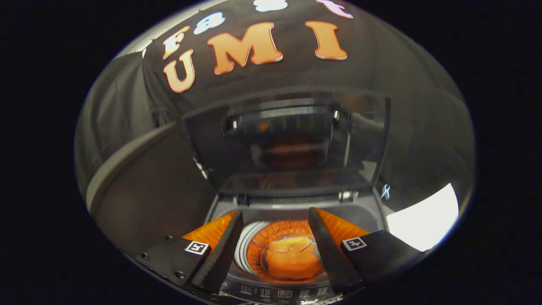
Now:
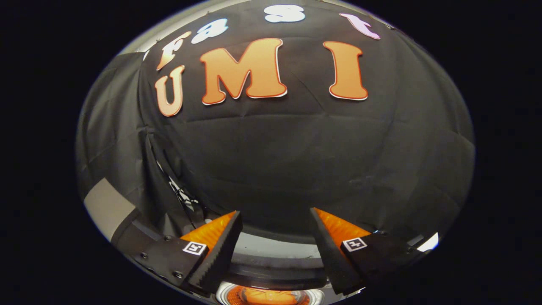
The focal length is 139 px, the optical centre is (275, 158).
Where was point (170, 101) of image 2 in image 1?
[182, 79]
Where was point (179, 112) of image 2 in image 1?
[192, 85]
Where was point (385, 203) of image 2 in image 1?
[386, 152]
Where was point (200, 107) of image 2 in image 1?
[212, 77]
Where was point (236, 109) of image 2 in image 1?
[244, 73]
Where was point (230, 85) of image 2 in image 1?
[237, 57]
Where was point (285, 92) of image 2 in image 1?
[281, 56]
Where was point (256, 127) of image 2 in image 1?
[262, 85]
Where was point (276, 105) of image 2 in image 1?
[275, 67]
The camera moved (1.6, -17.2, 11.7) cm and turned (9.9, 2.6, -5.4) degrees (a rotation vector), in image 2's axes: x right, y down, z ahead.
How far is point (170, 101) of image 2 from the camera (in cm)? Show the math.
In image 1: (182, 79)
Lens distortion: too large to triangulate
Depth by eye ≈ 58.6 cm
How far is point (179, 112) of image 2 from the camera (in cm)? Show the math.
In image 1: (192, 85)
Lens distortion: too large to triangulate
Depth by eye ≈ 60.7 cm
